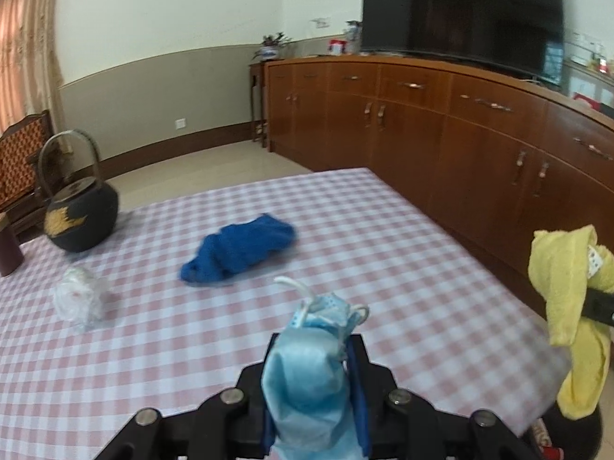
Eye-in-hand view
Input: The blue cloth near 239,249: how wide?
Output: ~2.1 inches
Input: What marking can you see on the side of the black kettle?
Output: The kettle has a gold-coloured design on its side.
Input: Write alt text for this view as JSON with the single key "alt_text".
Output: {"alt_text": "A gripper holding a light blue item over a checked tablecloth, with a dark blue cloth, a black kettle and a long wooden sideboard beyond."}
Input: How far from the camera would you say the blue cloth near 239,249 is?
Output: ~11.2 inches
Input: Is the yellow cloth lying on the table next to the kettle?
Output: No, the yellow cloth is off at the right, away from the kettle.
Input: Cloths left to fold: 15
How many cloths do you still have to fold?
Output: 15 cloths
